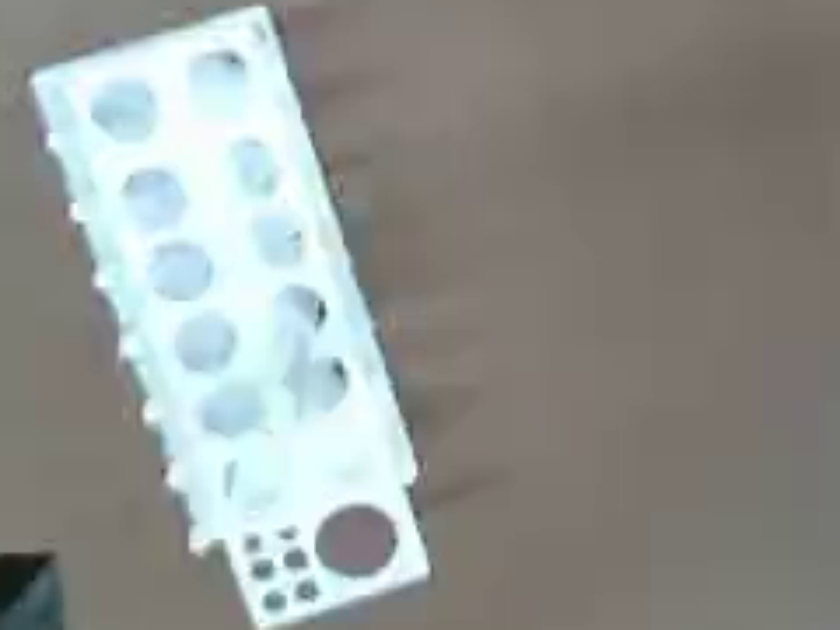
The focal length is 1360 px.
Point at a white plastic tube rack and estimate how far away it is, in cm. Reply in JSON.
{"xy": [232, 313], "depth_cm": 49.4}
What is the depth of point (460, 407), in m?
0.61
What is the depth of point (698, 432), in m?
0.63
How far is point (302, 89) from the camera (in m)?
0.58
